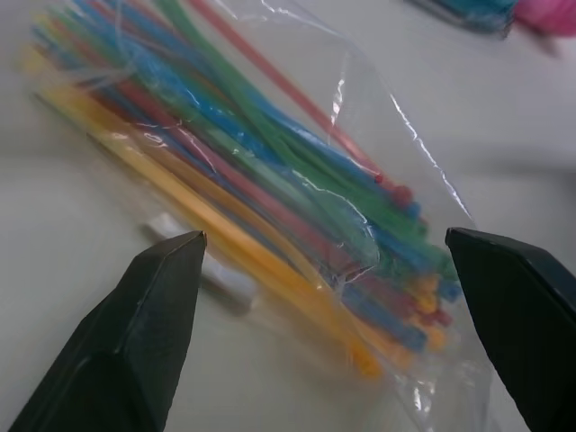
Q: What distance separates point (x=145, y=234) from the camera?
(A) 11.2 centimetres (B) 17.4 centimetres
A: (A) 11.2 centimetres
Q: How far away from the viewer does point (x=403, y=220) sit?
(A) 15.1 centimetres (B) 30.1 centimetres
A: (A) 15.1 centimetres
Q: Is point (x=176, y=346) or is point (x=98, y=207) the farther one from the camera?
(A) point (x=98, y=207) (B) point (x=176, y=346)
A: (A) point (x=98, y=207)
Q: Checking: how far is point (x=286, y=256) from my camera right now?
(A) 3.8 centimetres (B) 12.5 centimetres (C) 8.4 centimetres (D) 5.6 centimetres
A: (B) 12.5 centimetres
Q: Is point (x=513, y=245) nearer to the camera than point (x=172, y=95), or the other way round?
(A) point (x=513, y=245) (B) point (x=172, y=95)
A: (A) point (x=513, y=245)
